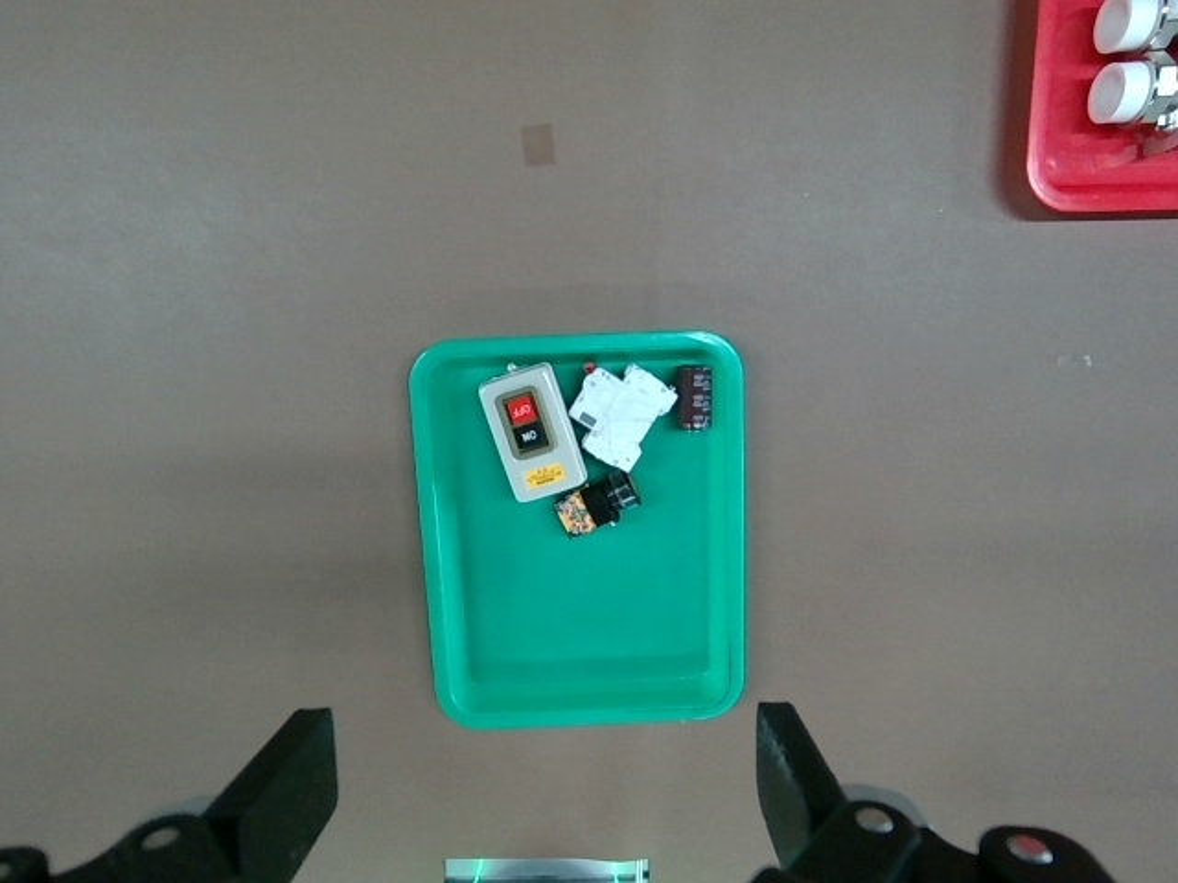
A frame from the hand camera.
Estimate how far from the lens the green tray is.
63.1 cm.
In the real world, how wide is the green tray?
26.7 cm.
